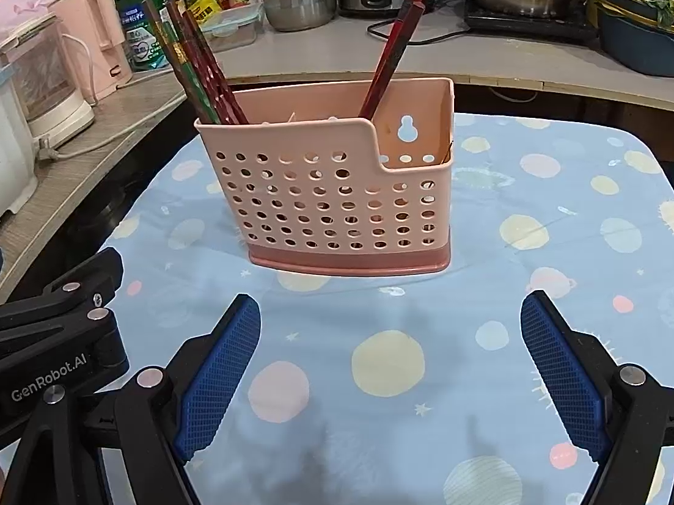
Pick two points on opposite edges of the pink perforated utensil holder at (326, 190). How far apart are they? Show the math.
Real size ≈ 16.2 cm
Edge pixels: (323, 82), (328, 274)
Apparent size = √((328 - 323)² + (274 - 82)²) = 192 px
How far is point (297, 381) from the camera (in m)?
0.249
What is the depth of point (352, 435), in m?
0.217
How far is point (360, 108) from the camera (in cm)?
29.3
